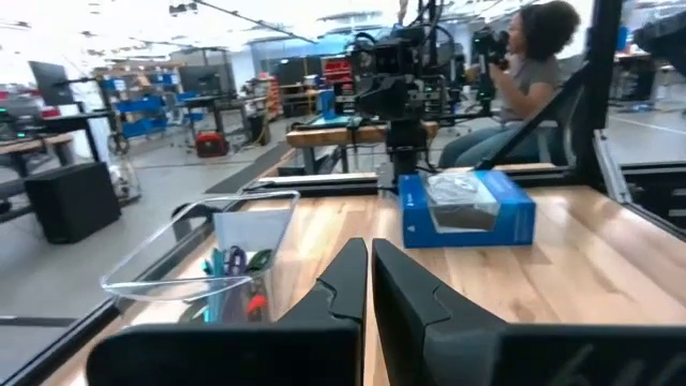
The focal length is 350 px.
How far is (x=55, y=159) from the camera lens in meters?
3.154

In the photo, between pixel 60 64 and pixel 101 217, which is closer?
pixel 101 217

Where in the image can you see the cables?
(232, 267)

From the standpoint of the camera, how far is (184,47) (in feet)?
15.246

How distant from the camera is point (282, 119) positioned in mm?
4961

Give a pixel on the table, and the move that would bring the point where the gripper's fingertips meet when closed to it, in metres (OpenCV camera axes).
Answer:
(579, 257), offset (0.287, 0.060, 0.326)

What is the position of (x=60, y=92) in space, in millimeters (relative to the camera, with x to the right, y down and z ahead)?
(-2742, -987, 3301)

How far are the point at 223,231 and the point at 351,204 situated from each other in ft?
0.894

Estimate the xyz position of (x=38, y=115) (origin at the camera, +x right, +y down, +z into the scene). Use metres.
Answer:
(-2.824, -0.735, 3.152)

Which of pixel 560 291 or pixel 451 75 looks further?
pixel 451 75

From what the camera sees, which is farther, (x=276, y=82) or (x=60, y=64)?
(x=276, y=82)

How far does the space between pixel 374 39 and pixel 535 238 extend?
378mm

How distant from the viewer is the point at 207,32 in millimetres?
4576

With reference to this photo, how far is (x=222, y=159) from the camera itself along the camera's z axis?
4.649 metres

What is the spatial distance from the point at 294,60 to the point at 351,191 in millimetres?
4396

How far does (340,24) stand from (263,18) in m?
1.008

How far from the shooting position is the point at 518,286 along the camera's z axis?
0.395 meters

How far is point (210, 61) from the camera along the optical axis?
15.465 ft

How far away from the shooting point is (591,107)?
0.626 meters
